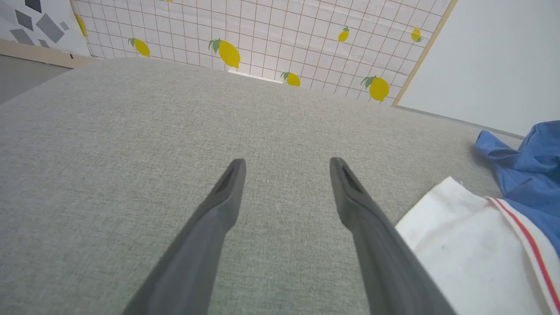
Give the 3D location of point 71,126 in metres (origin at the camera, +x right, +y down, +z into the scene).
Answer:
(-0.185, -0.020, 0.181)

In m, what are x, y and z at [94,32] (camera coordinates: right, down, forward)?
(-0.677, -0.429, 0.744)

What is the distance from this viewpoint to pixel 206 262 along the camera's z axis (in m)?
0.063

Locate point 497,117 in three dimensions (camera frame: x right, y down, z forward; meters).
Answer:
(1.093, -0.156, 1.016)

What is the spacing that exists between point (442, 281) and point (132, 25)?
3.285 ft

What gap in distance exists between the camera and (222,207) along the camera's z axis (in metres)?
0.077

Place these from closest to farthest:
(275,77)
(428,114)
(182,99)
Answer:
(182,99) → (275,77) → (428,114)

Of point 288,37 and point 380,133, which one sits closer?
point 380,133

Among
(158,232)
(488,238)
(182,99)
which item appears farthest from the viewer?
(182,99)

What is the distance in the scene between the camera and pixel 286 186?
0.168m

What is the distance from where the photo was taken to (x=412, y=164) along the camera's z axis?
8.75 inches

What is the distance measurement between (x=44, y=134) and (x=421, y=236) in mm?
313

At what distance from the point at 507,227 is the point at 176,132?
297mm

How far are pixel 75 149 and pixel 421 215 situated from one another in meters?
0.279

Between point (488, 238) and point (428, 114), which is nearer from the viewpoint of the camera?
point (488, 238)

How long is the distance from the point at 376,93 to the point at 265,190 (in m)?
0.801

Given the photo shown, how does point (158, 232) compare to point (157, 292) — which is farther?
point (158, 232)

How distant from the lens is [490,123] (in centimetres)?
103.9

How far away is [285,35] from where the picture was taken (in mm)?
710

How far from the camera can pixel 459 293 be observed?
0.128 meters

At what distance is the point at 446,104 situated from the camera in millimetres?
996

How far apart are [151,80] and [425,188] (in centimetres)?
32.9

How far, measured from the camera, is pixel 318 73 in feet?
2.580
